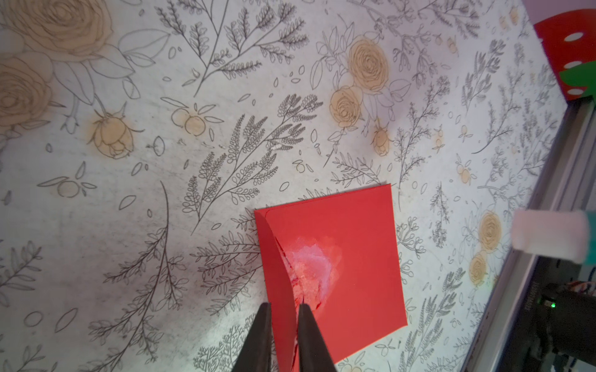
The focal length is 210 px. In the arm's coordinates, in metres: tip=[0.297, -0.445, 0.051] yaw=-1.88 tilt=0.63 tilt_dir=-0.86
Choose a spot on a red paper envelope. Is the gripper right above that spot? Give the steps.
Red paper envelope: pixel (327, 242)
Going straight down, the gripper lands at: (278, 294)
Gap right in the image ≈ 0.038 m
Gap up in the image ≈ 0.023 m
Image right, in the arm's axes = (cos(yaw), sin(yaw)) = (cos(-1.88), sin(-1.88)) = (-0.304, -0.953)
Image up, in the arm's axes = (-sin(yaw), cos(yaw)) = (0.953, -0.304)
Move = gap right × image right + gap up × image up = 0.038 × (-0.304, -0.953) + 0.023 × (0.953, -0.304) = (0.010, -0.043) m
Target = tip + move = (0.297, -0.445) + (0.010, -0.043) = (0.307, -0.488) m
Distance to move = √(0.010² + (-0.043)²) = 0.044 m
Lined up (within 0.02 m)? 0.044 ≥ 0.02, so no
